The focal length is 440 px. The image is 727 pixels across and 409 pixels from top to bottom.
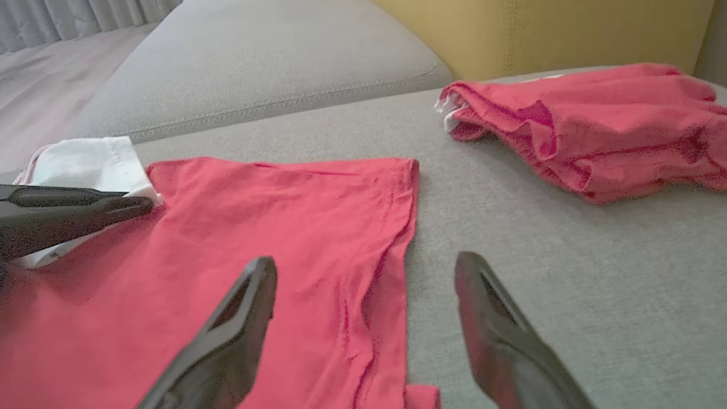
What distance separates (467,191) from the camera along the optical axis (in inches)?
10.20

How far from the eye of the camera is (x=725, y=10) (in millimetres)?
554

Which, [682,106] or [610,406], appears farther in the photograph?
[682,106]

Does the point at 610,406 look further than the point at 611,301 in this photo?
No

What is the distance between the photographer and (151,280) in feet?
0.682

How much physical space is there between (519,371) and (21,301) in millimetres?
230

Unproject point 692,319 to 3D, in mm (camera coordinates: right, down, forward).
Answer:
(136, 47, 177)

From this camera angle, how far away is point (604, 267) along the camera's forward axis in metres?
0.203

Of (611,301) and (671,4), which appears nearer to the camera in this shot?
(611,301)

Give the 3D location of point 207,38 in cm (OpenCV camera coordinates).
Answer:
(-26.5, -28.1, 76.5)

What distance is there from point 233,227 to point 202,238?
0.058ft

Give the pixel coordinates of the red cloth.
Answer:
[232,260]

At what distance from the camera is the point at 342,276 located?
19.4 cm

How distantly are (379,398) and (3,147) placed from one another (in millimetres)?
1928

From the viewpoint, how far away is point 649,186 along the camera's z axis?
0.235m

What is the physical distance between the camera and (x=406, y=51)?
2.117ft

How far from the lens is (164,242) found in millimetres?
225

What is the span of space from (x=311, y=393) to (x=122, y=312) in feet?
0.334
